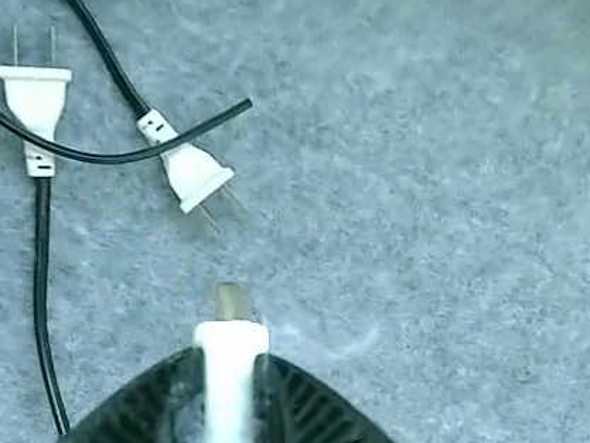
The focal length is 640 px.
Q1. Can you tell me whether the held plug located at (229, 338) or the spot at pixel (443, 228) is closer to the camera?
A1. The held plug located at (229, 338) is the nearer one.

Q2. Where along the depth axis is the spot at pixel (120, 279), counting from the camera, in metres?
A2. The depth is 0.253 m.

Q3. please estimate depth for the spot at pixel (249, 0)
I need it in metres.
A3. 0.248 m from the camera.

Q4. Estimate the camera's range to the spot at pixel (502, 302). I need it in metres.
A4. That's 0.292 m.

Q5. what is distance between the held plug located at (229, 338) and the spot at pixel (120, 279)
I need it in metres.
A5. 0.134 m or so.

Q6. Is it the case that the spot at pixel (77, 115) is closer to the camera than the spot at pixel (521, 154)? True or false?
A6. true

